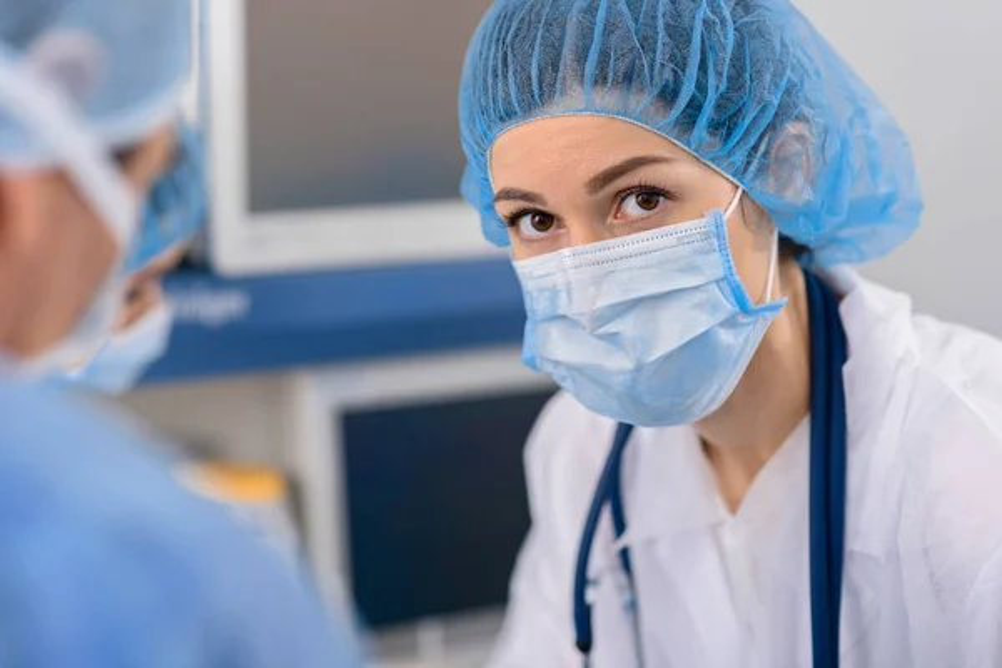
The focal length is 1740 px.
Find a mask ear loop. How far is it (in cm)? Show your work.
Position in the image: (772, 253)
Edge pixels: (738, 187), (770, 298)
Apparent size = √((770 − 738)² + (298 − 187)²) = 116 px
Real size ≈ 6.2 cm
Depth = focal length × real size / apparent size = 1740 × 6.2 / 116 = 93.0 cm
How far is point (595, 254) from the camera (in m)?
0.911
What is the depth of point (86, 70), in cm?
72.1
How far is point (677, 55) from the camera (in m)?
0.895
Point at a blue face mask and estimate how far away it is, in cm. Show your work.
Position in the image: (645, 323)
Edge pixels: (528, 329), (782, 306)
Apparent size = √((782 − 528)² + (329 − 306)²) = 255 px
Real size ≈ 13.4 cm
Depth = focal length × real size / apparent size = 1740 × 13.4 / 255 = 91.4 cm
